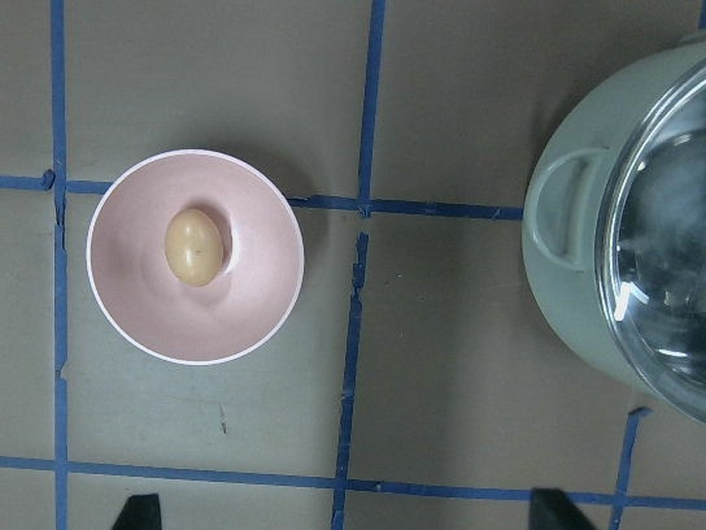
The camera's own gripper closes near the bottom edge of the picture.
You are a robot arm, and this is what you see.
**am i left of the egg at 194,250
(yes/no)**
No

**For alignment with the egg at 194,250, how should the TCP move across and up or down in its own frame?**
86 mm to the left; 58 mm up

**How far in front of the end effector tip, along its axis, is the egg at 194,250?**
287 mm

